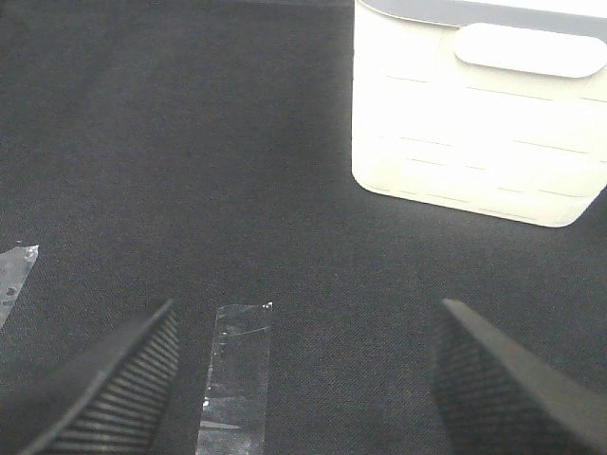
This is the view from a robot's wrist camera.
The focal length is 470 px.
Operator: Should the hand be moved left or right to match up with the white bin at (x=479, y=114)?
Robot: right
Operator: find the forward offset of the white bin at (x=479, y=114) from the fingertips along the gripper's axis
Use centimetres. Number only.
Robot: 24.2
